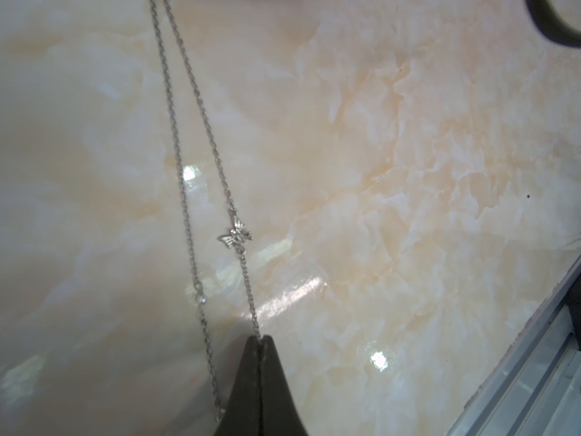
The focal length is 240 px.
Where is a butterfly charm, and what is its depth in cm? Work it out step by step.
Location: (240, 235)
Edge pixels: (227, 246), (244, 226)
Size in pixels = sqrt((244 - 227)**2 + (246 - 226)**2) = 26 px
True size ~ 1.0 cm
Depth = focal length * true size / size in pixels = 240 * 1.0 / 26 = 9.2 cm
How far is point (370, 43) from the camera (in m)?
0.141
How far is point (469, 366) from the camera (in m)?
0.155
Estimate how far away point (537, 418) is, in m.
0.185
